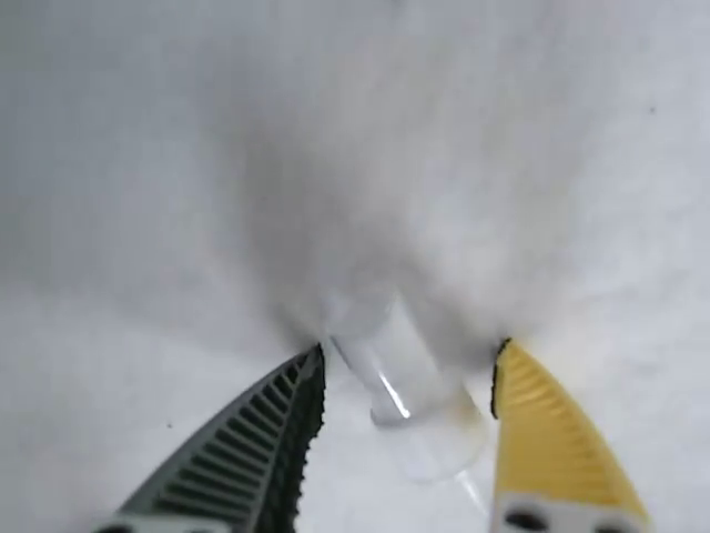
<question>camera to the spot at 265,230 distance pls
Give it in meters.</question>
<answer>~0.112 m.</answer>
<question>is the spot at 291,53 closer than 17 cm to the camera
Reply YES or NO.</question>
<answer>YES.</answer>
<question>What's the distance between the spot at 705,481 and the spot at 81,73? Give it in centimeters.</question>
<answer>~18.6 cm.</answer>
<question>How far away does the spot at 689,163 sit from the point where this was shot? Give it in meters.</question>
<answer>~0.104 m.</answer>
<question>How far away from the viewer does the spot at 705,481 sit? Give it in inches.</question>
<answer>~5.5 in.</answer>
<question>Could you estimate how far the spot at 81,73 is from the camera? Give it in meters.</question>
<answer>~0.099 m.</answer>
